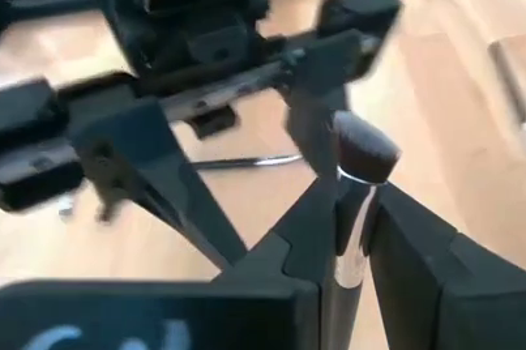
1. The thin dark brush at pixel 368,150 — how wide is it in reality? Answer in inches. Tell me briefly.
It measures about 0.6 inches.
